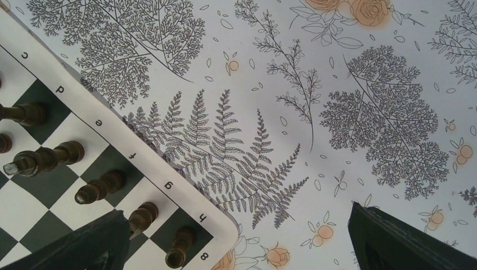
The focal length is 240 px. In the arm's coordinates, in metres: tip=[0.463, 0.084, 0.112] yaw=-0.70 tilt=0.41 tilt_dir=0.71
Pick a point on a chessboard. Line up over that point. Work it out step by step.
Chessboard: pixel (44, 213)
Where the gripper would land: (237, 174)
Offset right in the picture ≈ -0.156 m
Offset up in the picture ≈ -0.031 m
Picture right, in the arm's axes = (cos(yaw), sin(yaw)) = (cos(-0.70), sin(-0.70)) = (0.765, -0.644)
Picture up, in the arm's axes = (-sin(yaw), cos(yaw)) = (0.644, 0.765)
Move = offset right · picture right + offset up · picture up = -0.156 · (0.765, -0.644) + (-0.031) · (0.644, 0.765) = (-0.139, 0.077) m
Target = tip + move = (0.463, 0.084) + (-0.139, 0.077) = (0.324, 0.161) m
Length of the move = √((-0.139)² + 0.077²) = 0.159 m
Lined up before moving (within 0.02 m)? 0.159 ≥ 0.02, so no
